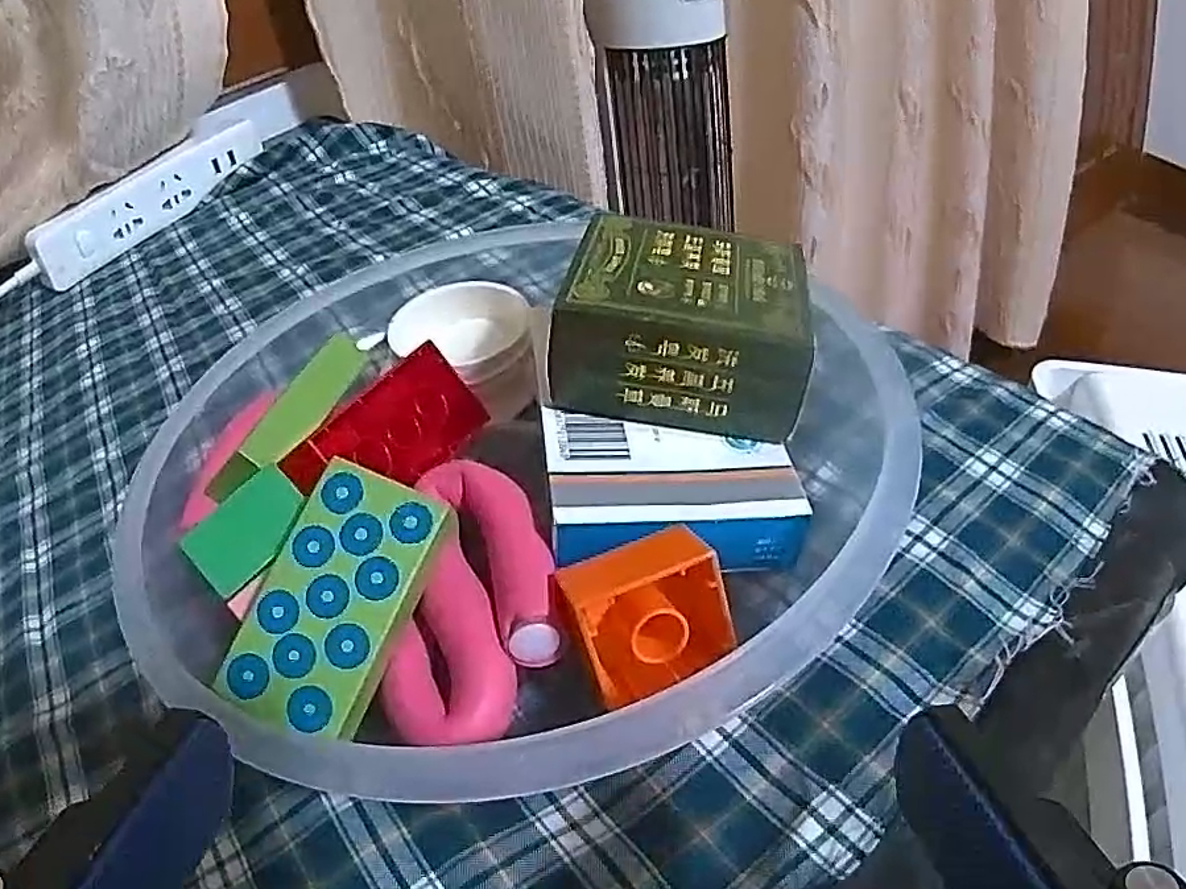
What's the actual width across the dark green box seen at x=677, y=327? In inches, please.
The breadth of the dark green box seen at x=677, y=327 is about 2.5 in.

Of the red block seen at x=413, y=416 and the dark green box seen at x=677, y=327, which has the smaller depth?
Of the two, the red block seen at x=413, y=416 and the dark green box seen at x=677, y=327, the one nearest the camera is the dark green box.

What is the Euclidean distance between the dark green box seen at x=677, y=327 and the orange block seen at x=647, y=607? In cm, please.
As the crow flies, the dark green box seen at x=677, y=327 to the orange block seen at x=647, y=607 is 6.9 cm.

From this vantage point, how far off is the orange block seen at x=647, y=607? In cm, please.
The camera is separated from the orange block seen at x=647, y=607 by 16.8 cm.

